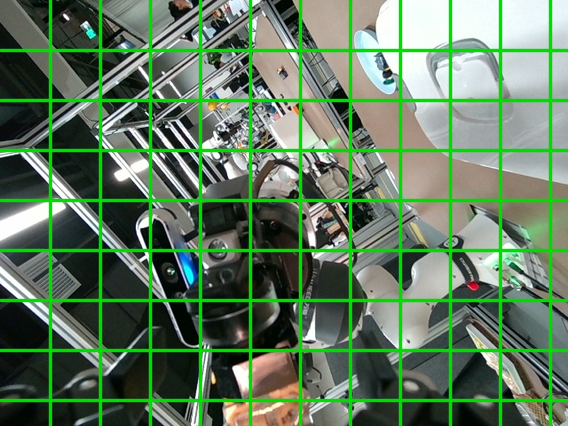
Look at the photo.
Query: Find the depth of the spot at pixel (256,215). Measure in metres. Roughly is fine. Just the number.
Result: 0.32
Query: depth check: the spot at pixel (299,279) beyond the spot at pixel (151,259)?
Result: yes
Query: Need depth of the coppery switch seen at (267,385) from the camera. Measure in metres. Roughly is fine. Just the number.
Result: 0.26
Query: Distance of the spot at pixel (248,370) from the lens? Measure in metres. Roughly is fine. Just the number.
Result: 0.26
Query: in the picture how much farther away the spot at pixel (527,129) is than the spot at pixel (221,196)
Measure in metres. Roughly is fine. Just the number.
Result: 0.05
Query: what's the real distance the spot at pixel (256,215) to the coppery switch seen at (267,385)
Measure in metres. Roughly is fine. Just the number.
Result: 0.14
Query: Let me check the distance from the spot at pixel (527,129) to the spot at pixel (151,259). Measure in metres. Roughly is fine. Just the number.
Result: 0.36
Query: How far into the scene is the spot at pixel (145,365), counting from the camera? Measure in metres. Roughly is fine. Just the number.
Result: 0.13
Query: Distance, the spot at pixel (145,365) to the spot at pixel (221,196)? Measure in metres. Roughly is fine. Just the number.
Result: 0.16
